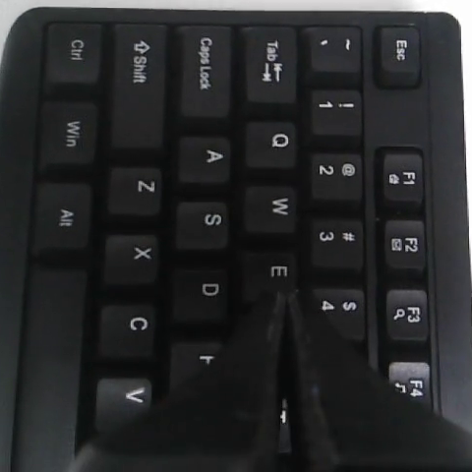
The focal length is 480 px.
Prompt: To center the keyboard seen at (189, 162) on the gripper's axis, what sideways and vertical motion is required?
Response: To line the gripper up with the keyboard seen at (189, 162) in its own frame, it should move 1.1 in left and 1.6 in up.

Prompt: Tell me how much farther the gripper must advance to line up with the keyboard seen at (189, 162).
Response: In the gripper's forward direction, the gap from the tips to the keyboard seen at (189, 162) measures 1.3 in.

